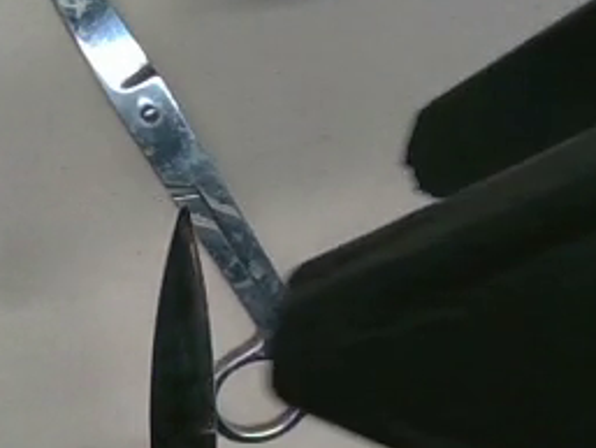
The actual distance between the surface at column 307, row 172 and the surface at column 397, row 358 is close to 107 millimetres.
distance from the surface at column 75, row 400 to the surface at column 195, row 59 is roughly 79 millimetres
The estimated distance from the surface at column 478, row 286 to the surface at column 372, row 295 is 10 millimetres.
